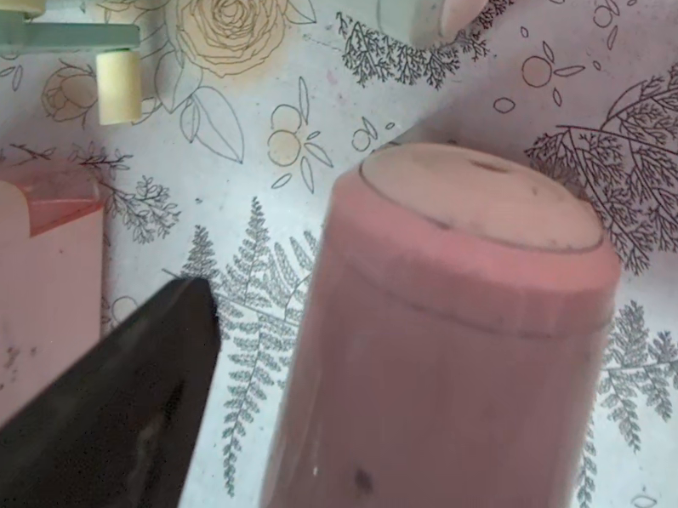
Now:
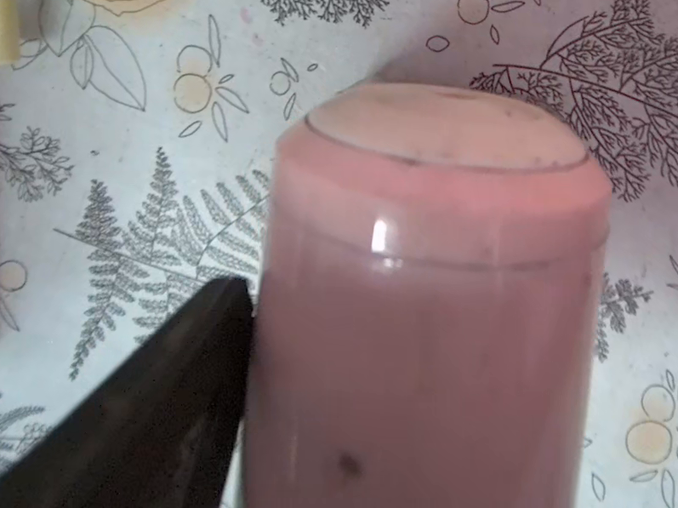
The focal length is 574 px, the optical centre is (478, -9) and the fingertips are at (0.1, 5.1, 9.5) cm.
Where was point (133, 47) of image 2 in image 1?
[233, 105]
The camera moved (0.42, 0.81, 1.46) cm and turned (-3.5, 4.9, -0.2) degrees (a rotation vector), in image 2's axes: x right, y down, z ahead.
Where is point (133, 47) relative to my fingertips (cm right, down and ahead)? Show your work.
Same point in image 1: (233, 105)
Lens distortion: small
Without the rotation = (233, 105) rotated by (3.5, -4.9, 0.2) degrees = (175, 72)
Shift in x = 175 - 133 = 42 px
Pixels from centre = 175 - 478 = -303 px
Depth = (focal length × move right - pixels from centre × move ahead) / shift = (574 × 0.42 - (-303) × 1.46) / 42 = (241.08 - (-442.38)) / 42 = 683.46 / 42 = 16.3 cm
Right of the camera = (x - centre x) × depth / focal length = (133 - 478) × 16.3 / 574 = -9.8 cm
Down from the camera = (y - centre y) × depth / focal length = (47 - (-9)) × 16.3 / 574 = 1.6 cm
From the fingertips = (right, down, depth) - fingertips = (-9.8, 1.6, 16.3) - (0.1, 5.1, 9.5) = (-9.9, -3.5, 6.8) cm
Between the fingers? no
